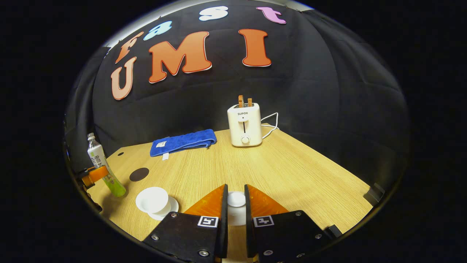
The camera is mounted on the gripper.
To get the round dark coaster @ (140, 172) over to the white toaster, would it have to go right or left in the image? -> Right
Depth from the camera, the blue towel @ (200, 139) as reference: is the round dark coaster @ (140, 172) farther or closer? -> Closer
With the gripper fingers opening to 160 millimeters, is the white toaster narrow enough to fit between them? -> Yes
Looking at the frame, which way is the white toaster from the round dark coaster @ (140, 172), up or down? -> Up
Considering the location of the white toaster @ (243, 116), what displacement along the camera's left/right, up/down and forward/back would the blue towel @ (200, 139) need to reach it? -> Right 196 millimeters, then up 100 millimeters, then back 125 millimeters
